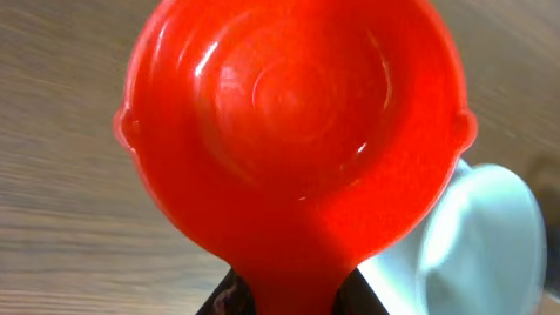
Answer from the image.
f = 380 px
Out of the spot at (321, 152) and the spot at (521, 220), which one is the farther away? the spot at (521, 220)
Can you see whether the spot at (336, 266) or the spot at (148, 306) is farther from the camera? the spot at (148, 306)
which is nearer, the spot at (480, 219) or the spot at (231, 82) the spot at (231, 82)
Check: the spot at (117, 101) nearer than 10 inches to camera? yes
